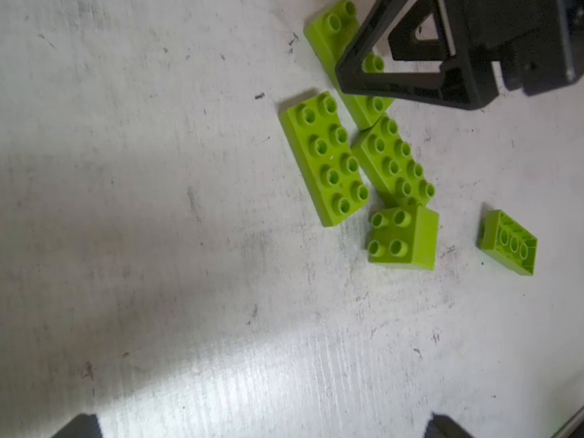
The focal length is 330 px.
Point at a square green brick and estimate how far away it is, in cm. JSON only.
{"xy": [401, 239], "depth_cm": 18.6}
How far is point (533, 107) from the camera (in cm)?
31.7
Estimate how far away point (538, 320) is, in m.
0.310
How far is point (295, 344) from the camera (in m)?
0.177
